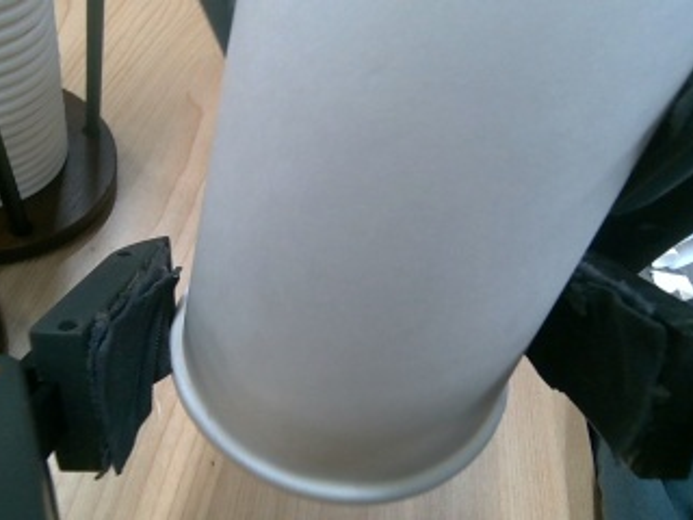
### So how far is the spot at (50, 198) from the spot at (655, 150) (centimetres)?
21.1cm

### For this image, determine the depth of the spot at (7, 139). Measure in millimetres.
159mm

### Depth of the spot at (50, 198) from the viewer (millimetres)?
191mm

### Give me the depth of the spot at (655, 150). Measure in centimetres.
5.9cm

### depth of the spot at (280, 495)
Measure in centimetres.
17.4cm

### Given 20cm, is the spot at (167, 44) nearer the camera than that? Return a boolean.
false

